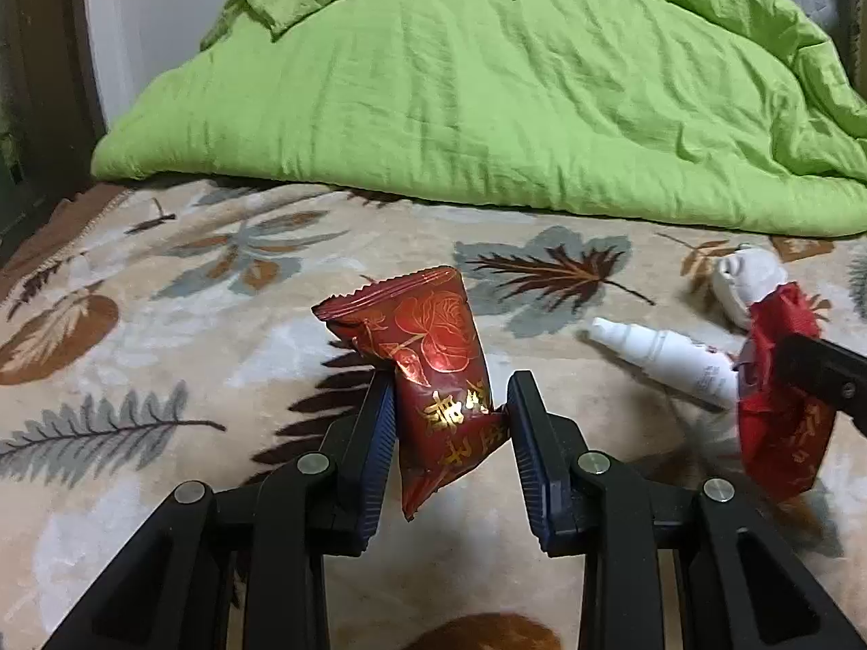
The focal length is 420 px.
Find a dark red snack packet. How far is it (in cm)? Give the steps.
Pixel: (413, 320)
Edge pixels: (381, 282), (467, 471)
Size in pixels = √((467 − 381)² + (471 − 282)²) = 208 px
Real size ≈ 6.1 cm
Distance = focal length × real size / size in pixels = 420 × 6.1 / 208 = 12.3 cm
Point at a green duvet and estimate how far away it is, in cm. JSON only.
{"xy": [601, 58], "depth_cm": 40.5}
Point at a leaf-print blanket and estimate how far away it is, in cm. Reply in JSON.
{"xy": [162, 351], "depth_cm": 22.1}
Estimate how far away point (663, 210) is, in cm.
35.7
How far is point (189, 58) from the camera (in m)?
0.709
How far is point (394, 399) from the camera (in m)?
0.108
